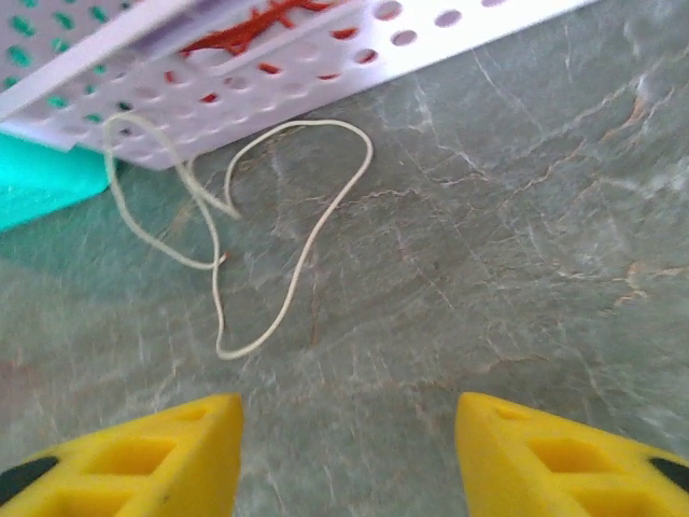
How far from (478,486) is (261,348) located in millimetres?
115

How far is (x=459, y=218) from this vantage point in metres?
0.146

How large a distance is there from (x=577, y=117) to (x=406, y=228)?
66 mm

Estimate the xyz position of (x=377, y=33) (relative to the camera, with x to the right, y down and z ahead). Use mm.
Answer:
(9, -71, 135)

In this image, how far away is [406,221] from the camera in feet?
0.508

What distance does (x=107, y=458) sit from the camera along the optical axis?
0.067m

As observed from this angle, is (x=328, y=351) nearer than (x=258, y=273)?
Yes

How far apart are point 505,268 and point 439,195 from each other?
35mm

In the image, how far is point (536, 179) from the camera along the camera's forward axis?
0.136 meters

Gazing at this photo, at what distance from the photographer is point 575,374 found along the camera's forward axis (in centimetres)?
12.2

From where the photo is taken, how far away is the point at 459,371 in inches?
5.41

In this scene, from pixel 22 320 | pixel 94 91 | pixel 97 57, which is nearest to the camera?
pixel 97 57

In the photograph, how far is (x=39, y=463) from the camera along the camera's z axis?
6.3 centimetres

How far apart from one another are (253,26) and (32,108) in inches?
3.47

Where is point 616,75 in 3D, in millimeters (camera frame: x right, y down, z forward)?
(83, -56, 130)

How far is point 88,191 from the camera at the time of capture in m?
0.232

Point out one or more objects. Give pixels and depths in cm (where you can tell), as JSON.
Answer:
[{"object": "loose cable", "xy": [304, 256]}, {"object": "bench", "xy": [517, 215], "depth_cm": 13.7}]

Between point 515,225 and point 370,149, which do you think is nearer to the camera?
point 515,225
